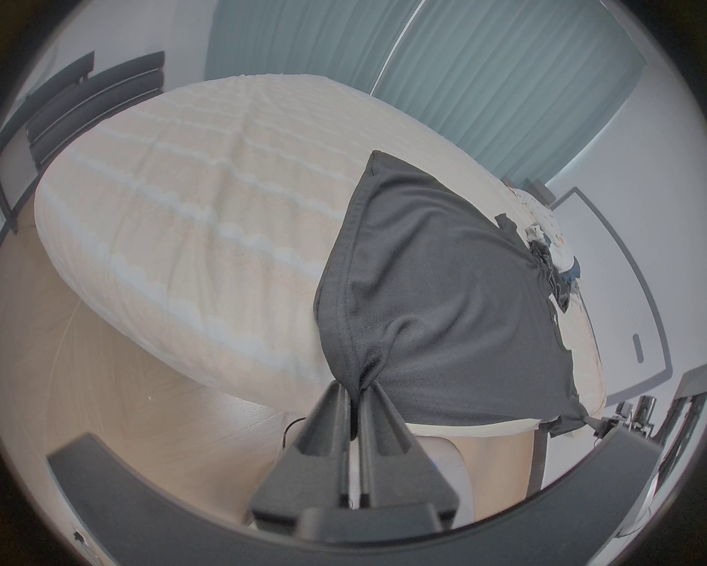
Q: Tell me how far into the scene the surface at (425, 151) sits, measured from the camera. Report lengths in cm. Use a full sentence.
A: Looking through the camera, the surface at (425, 151) is about 51.5 cm away.
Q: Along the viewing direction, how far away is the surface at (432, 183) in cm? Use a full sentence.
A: The distance between the lens and the surface at (432, 183) is 31.5 cm.
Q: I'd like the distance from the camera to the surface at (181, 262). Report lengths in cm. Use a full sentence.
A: From the viewpoint of this photo, the surface at (181, 262) is 11.6 cm away.
